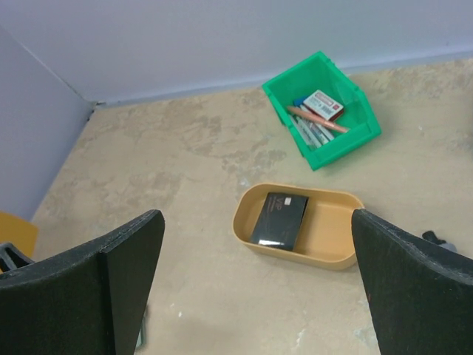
Along the gripper's pointing direction, the tan oval tray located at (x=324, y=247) lies ahead of the fingertips by 0.13 m.
Measured against the claw, the tan oval tray lies right.
